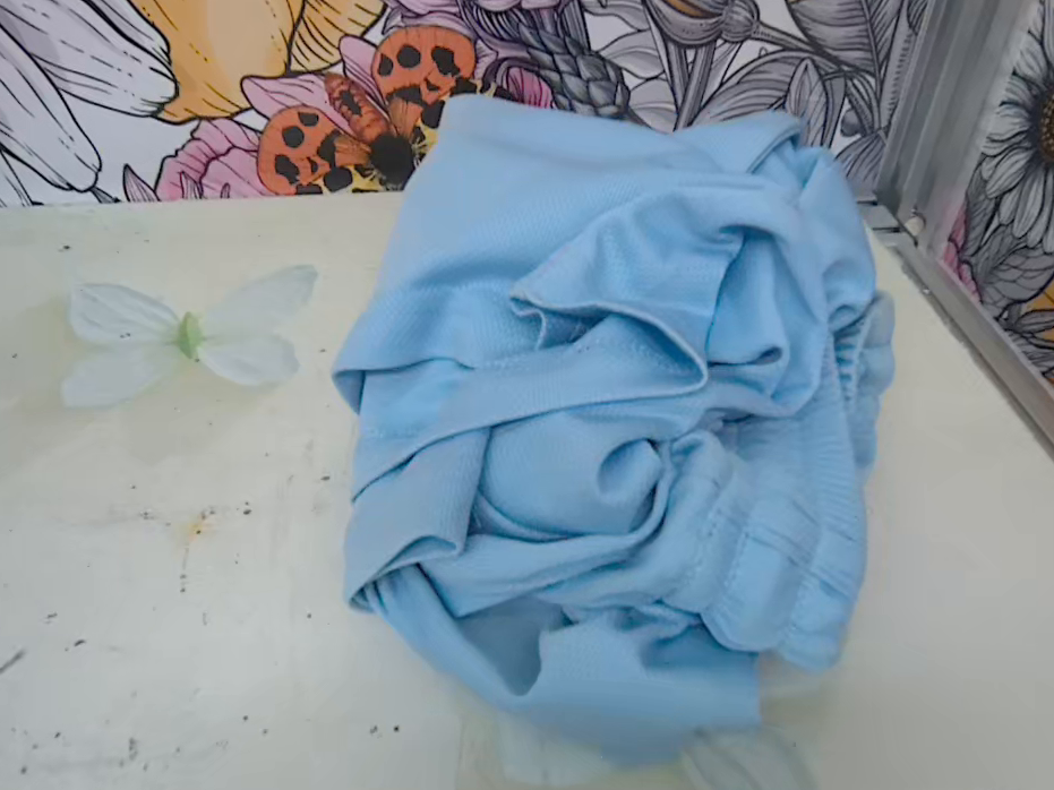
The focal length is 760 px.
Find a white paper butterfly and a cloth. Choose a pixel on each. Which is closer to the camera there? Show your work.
White paper butterfly: pixel (144, 335), depth ≈ 31.9 cm
Cloth: pixel (619, 363), depth ≈ 19.5 cm
Comparison: 19.5 < 31.9
Answer: cloth
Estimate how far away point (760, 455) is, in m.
0.207
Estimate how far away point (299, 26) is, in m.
0.380
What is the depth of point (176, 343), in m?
0.317
